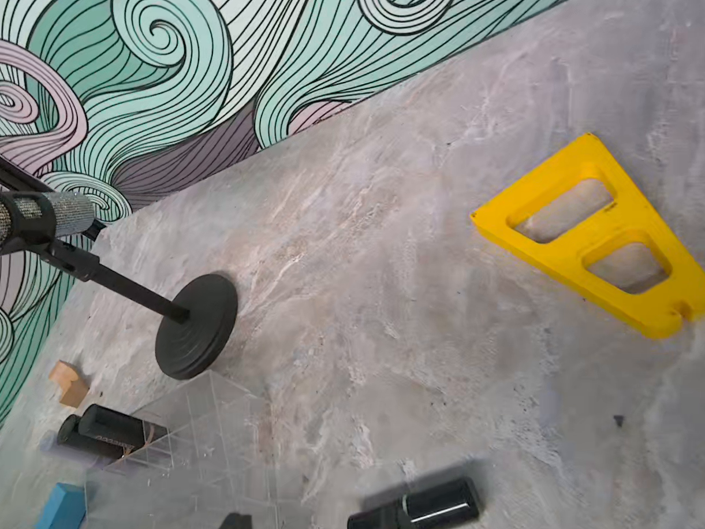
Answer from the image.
Find out if the point at [314, 203] is farther than 68 cm from the camera
Write 1 for yes and 0 for no. 0
depth from camera for the rectangular block at [55, 524] 34.9 cm
I want to know how far the point at [185, 155] is from the camera. 53.5 cm
If you measured from the camera, would the point at [113, 122] or the point at [442, 139] be closer? The point at [442, 139]
How much farther away does the point at [96, 89] sit than the point at [675, 412]? 27.0 cm
The point at [448, 178] is how far from the camera? 30.8 cm
The point at [448, 178] from the rectangular block at [55, 524], distance? 45.8 cm
